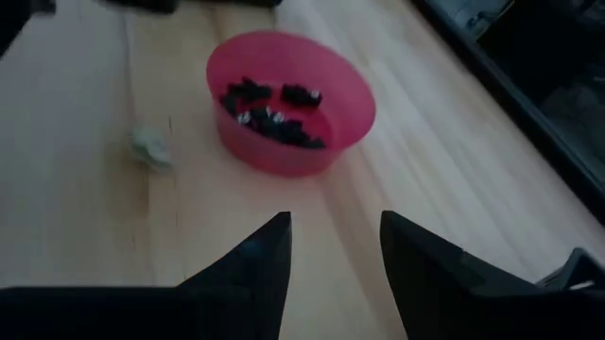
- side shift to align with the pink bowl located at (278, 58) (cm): left by 3.4
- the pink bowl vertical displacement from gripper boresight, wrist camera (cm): up by 5.3
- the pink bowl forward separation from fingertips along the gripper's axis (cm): 17.2
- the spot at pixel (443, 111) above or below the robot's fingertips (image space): above
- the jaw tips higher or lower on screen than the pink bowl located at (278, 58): lower
